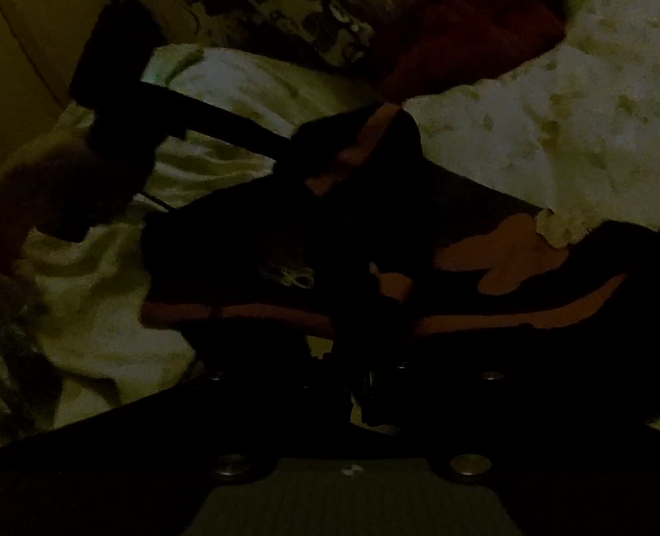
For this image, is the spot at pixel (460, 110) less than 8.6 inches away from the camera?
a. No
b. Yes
a
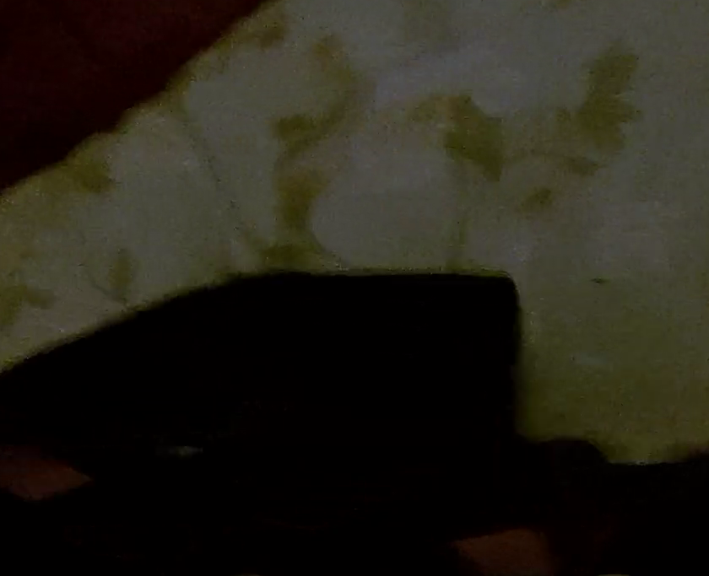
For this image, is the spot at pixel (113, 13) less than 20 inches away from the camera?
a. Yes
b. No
a
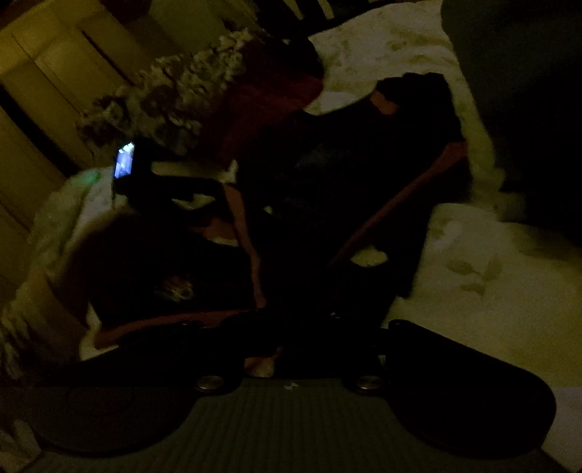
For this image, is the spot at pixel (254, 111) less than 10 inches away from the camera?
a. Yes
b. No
b
